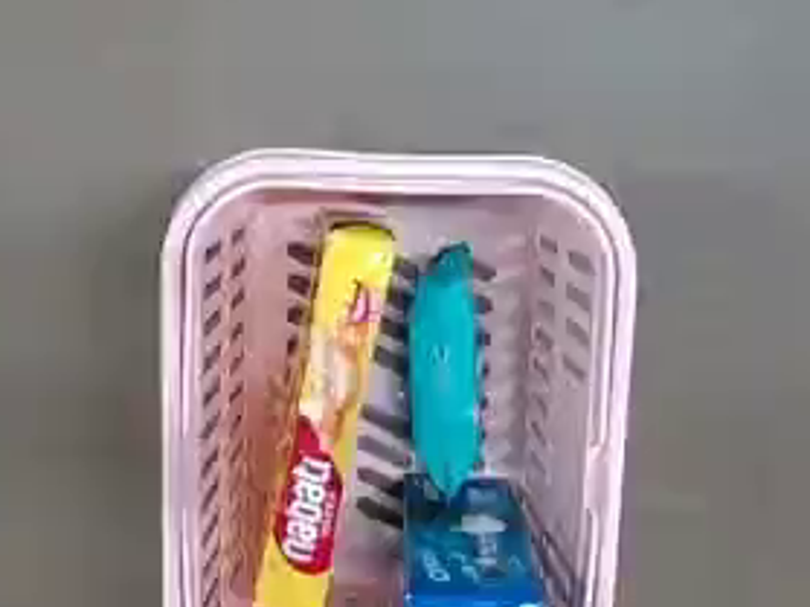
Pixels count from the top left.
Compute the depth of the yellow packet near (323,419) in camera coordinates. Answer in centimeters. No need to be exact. Looks like 54 centimeters.
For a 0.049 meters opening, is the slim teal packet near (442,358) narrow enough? Yes
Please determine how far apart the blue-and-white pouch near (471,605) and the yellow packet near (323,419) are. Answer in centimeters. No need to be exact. Around 12 centimeters.
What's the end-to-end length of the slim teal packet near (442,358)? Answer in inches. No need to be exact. Around 5 inches, longest side.
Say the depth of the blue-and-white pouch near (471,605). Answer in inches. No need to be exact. It's 19 inches away.
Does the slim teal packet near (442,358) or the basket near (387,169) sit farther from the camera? The slim teal packet, it's more distant.
